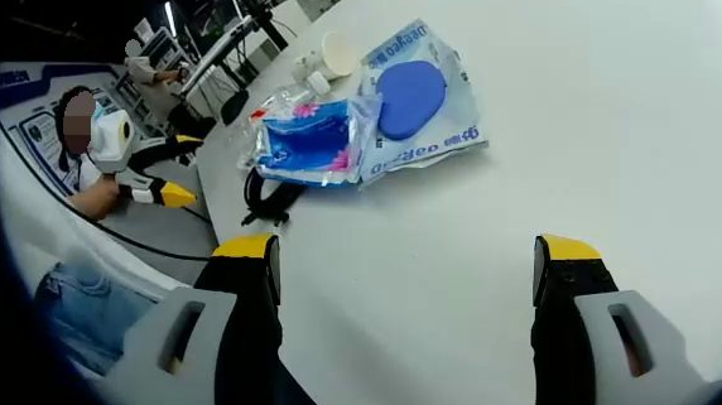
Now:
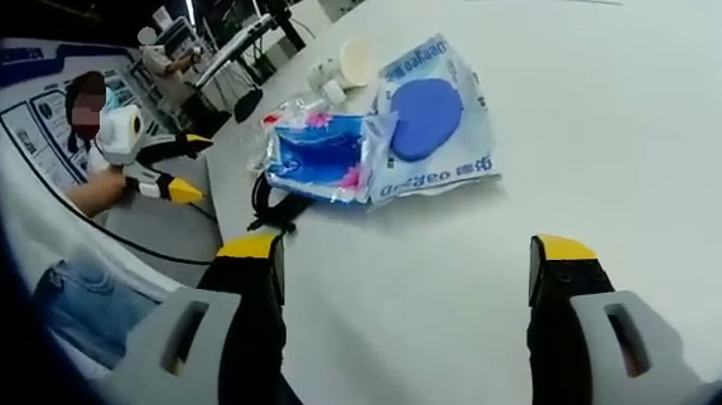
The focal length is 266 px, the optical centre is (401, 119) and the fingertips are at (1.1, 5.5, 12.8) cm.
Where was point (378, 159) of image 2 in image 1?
[367, 139]
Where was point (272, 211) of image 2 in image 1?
[264, 204]
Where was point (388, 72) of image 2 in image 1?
[371, 59]
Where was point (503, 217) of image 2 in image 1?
[493, 184]
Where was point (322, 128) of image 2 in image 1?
[309, 117]
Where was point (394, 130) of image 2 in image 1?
[380, 112]
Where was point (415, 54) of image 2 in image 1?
[397, 40]
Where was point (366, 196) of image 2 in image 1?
[357, 176]
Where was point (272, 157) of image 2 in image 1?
[261, 149]
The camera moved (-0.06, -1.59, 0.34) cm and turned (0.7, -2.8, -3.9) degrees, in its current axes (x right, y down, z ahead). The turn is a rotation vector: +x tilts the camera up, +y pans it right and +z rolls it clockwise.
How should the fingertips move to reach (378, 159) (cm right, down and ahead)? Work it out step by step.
In image 1: (367, 139)
Lens distortion: small
Corrected for the turn = (367, 139) rotated by (-0.7, 2.8, 3.9) degrees = (379, 140)
Shift in y = 140 - 159 = -19 px
Pixels from centre = 140 - 119 = 21 px
Depth = (focal length * move down - pixels from centre * move ahead) / shift = (266 * (-1.59) - 21 * 0.34) / (-19) = (-422.94 - 7.14) / (-19) = -430.08 / (-19) = 22.6 cm
Right of the camera = (x - centre x) * depth / focal length = (378 - 401) * 22.6 / 266 = -2.0 cm
Down from the camera = (y - centre y) * depth / focal length = (159 - 119) * 22.6 / 266 = 3.4 cm
From the fingertips = (right, down, depth) - fingertips = (-2.0, 3.4, 22.6) - (1.1, 5.5, 12.8) = (-3.1, -2.1, 9.8) cm
Would the fingertips close on that exact spot? no
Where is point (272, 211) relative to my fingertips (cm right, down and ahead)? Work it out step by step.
In image 1: (264, 204)
Lens distortion: too large to triangulate
Estimated depth: about 24.7 cm
Right of the camera: about -13.8 cm
Down from the camera: about 9.8 cm
From the fingertips = (right, down, depth) - fingertips = (-13.8, 9.8, 24.7) - (1.1, 5.5, 12.8) = (-14.9, 4.3, 11.9) cm
Would the fingertips close on that exact spot? no
